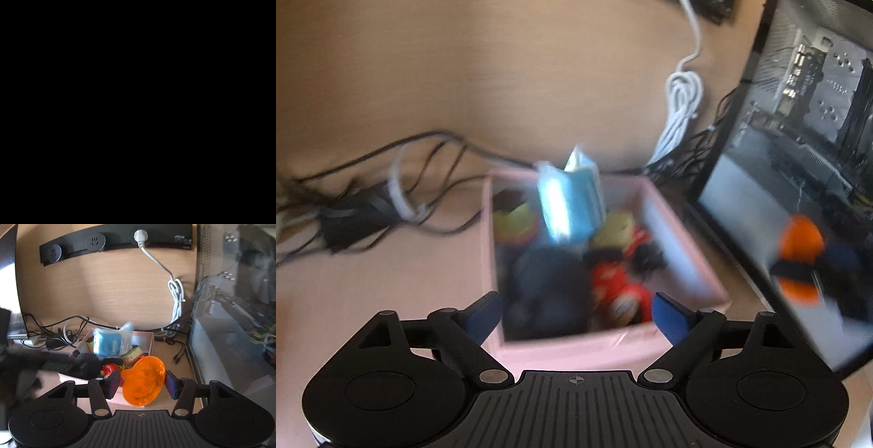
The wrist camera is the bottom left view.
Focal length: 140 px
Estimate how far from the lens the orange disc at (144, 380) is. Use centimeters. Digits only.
12.4
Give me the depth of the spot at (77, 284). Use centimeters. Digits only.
38.5
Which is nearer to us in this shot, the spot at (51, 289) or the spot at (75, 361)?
spot at (75, 361)
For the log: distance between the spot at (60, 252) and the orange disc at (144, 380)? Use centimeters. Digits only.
43.3
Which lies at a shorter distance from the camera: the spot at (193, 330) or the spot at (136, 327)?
spot at (193, 330)
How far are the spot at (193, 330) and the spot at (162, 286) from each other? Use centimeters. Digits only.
15.2
